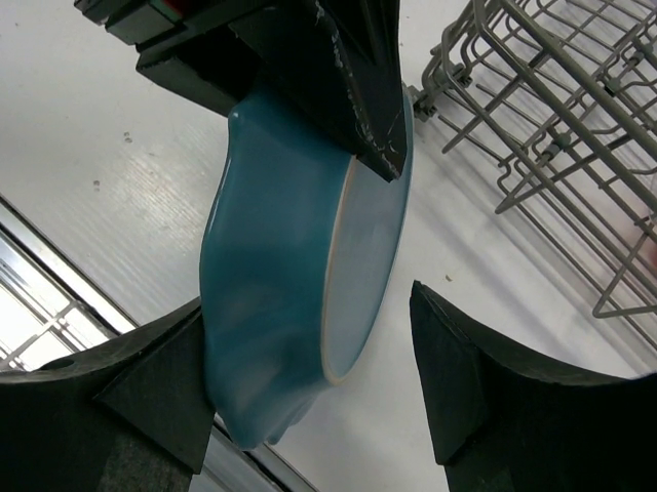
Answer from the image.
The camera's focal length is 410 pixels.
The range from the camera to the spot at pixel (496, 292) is 0.33 m.
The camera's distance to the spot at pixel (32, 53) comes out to 0.29 m.
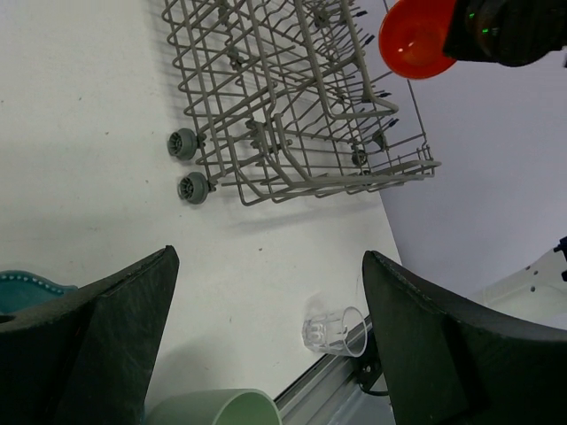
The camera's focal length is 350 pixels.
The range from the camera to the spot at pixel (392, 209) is 0.88 m.
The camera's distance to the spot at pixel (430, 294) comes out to 0.09 m.
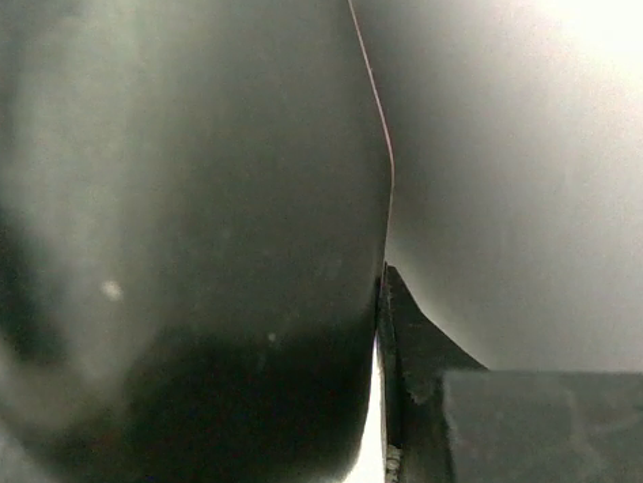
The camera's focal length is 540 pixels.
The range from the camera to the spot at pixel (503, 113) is 0.09 m.
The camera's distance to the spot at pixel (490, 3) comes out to 0.08 m.
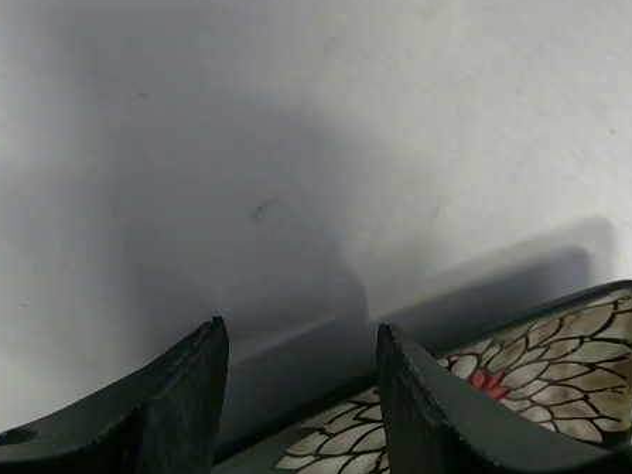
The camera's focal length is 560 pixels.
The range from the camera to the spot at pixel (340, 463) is 0.18 m.
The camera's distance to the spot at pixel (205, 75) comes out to 0.11 m.
